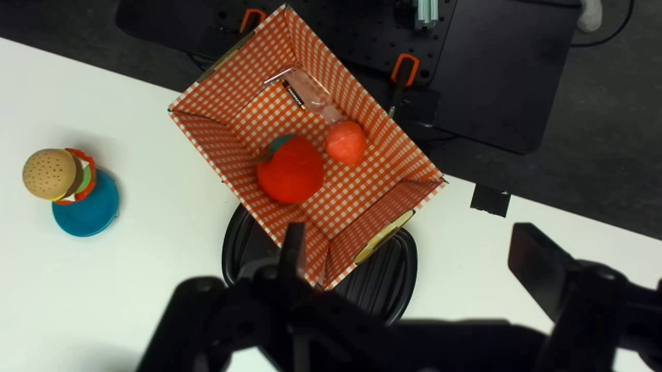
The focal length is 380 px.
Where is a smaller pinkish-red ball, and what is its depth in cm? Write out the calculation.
Pixel: (346, 142)
Endpoints: (339, 162), (354, 122)
Size in the image = √((354 − 339)² + (162 − 122)²) = 43 px
Physical size ≈ 5.2 cm
Depth = focal length × physical size / size in the image = 380 × 5.2 / 43 = 46.0 cm
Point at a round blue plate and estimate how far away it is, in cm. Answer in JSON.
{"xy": [85, 209], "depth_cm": 54.0}
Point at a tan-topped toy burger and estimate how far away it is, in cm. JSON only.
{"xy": [59, 176], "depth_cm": 49.1}
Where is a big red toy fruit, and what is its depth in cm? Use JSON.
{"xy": [292, 170], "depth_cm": 42.9}
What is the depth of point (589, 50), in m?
1.295
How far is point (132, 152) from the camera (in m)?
0.546
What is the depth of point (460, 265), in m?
0.516
